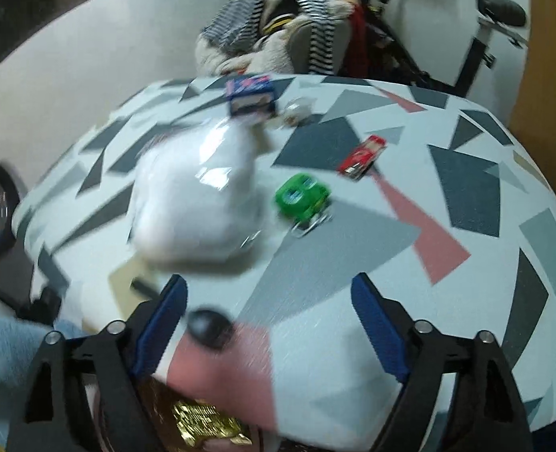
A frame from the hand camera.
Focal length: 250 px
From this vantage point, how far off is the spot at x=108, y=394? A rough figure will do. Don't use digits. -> Four centimetres.
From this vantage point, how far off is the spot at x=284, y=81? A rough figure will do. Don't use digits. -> Forty-six centimetres.
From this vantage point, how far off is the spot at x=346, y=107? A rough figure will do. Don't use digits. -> Thirty-five centimetres.
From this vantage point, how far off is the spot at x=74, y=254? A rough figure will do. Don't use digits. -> Twenty-one centimetres.
